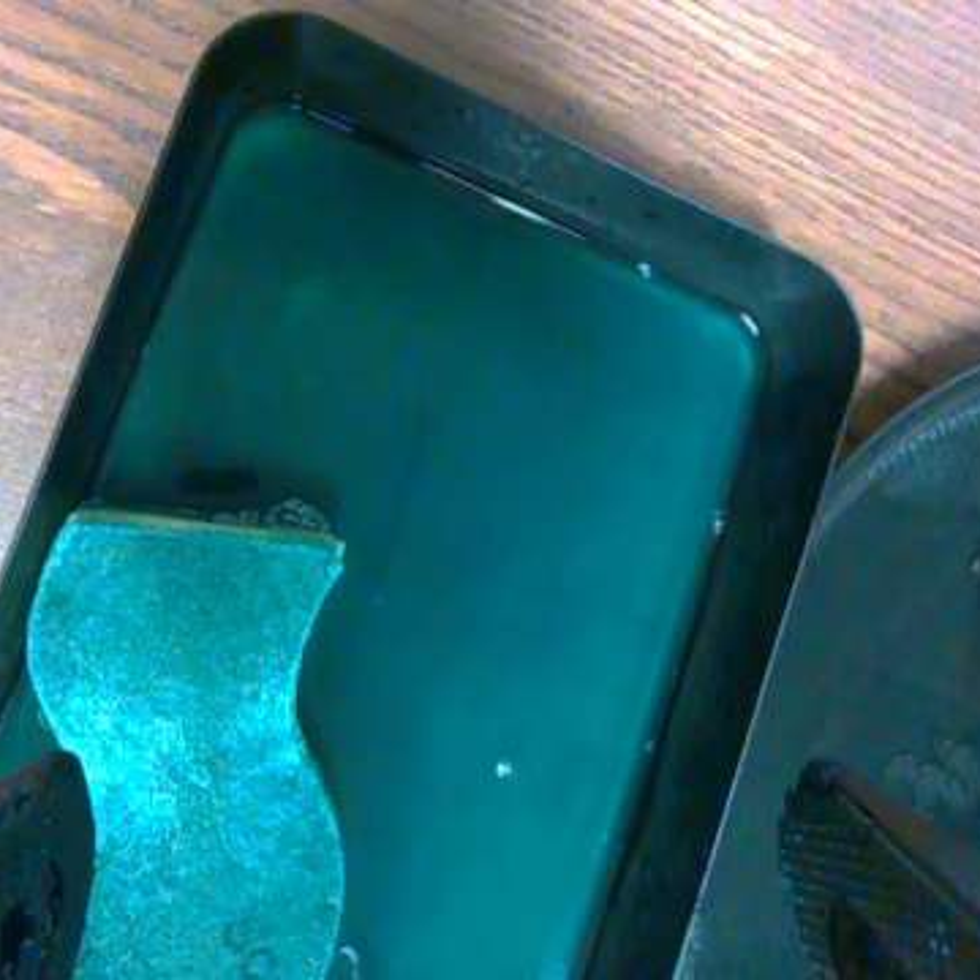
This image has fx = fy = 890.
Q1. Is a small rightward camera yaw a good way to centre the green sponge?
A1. no

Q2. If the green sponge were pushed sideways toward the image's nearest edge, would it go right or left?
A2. left

